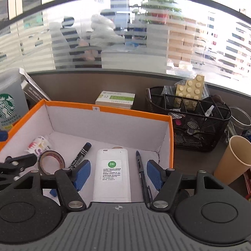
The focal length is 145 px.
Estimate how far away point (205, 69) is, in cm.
28.9
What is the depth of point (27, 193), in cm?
5.7
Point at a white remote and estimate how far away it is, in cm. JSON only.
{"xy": [112, 171], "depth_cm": 21.5}
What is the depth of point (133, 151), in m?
0.317
